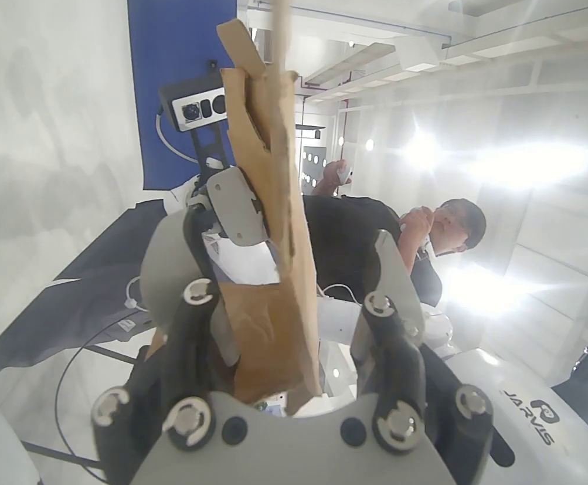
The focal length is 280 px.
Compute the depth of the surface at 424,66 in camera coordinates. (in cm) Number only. 516
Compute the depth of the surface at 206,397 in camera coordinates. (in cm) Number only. 7
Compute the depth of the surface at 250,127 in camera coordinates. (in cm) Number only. 13
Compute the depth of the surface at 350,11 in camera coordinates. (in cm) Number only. 467
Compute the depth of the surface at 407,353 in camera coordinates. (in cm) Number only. 8
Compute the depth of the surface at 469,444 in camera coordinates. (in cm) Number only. 6
